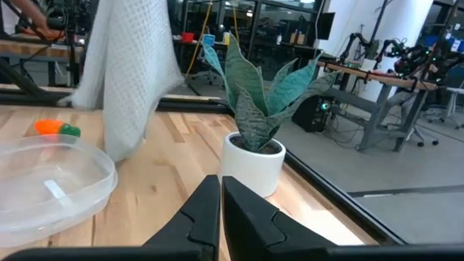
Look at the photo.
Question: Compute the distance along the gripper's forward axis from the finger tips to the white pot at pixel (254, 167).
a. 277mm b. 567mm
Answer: a.

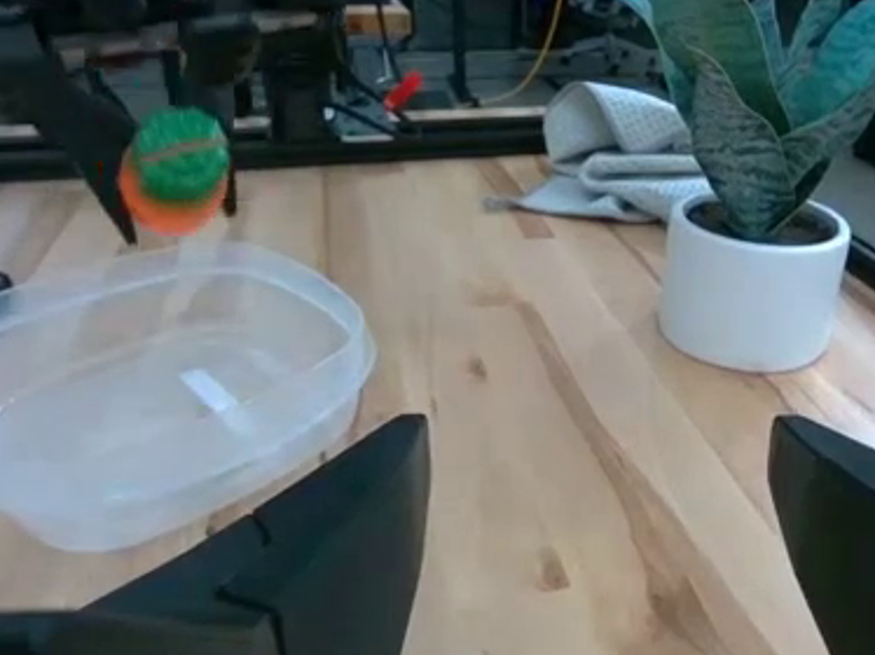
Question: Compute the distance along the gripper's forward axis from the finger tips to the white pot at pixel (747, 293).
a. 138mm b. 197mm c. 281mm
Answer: c.

